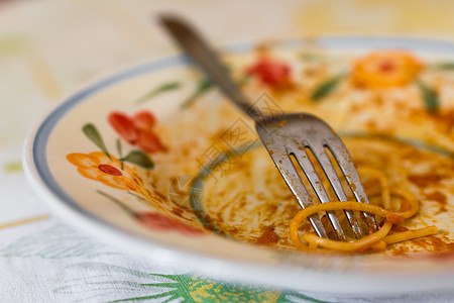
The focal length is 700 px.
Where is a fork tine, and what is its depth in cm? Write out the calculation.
Location: (334, 182)
Edges: (307, 140), (361, 235)
Size in pixels = sqrt((361 - 307)**2 + (235 - 140)**2) = 109 px
Physical size ~ 3.6 cm
Distance from the camera = focal length * physical size / size in pixels = 700 * 3.6 / 109 = 23.1 cm
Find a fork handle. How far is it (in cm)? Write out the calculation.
Location: (208, 63)
Edges: (165, 15), (259, 119)
Size in pixels = sqrt((259 - 165)**2 + (119 - 15)**2) = 140 px
Physical size ~ 6.2 cm
Distance from the camera = focal length * physical size / size in pixels = 700 * 6.2 / 140 = 31.0 cm
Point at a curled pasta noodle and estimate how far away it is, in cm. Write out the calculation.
Location: (372, 209)
Edges: (290, 234), (417, 212)
Size in pixels = sqrt((417 - 290)**2 + (234 - 212)**2) = 129 px
Physical size ~ 3.9 cm
Distance from the camera = focal length * physical size / size in pixels = 700 * 3.9 / 129 = 21.2 cm
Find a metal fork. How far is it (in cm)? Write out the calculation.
Location: (286, 138)
Edges: (166, 15), (374, 229)
Size in pixels = sqrt((374 - 166)**2 + (229 - 15)**2) = 298 px
Physical size ~ 10.3 cm
Distance from the camera = focal length * physical size / size in pixels = 700 * 10.3 / 298 = 24.2 cm
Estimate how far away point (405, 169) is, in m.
0.257
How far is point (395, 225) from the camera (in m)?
0.218
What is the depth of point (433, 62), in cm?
29.5
